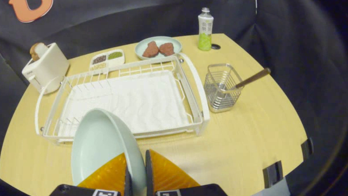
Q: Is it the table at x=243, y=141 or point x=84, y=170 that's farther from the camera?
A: It would be the table at x=243, y=141.
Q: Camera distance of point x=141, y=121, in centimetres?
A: Looks like 35.3 centimetres.
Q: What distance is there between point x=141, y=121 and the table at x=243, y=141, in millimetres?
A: Somewhere around 270 millimetres.
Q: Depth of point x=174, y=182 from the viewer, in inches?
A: I'd estimate 3.4 inches.
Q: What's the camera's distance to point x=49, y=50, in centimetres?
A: Close to 38.3 centimetres.
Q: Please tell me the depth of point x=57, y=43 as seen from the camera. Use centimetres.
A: Somewhere near 57.0 centimetres.
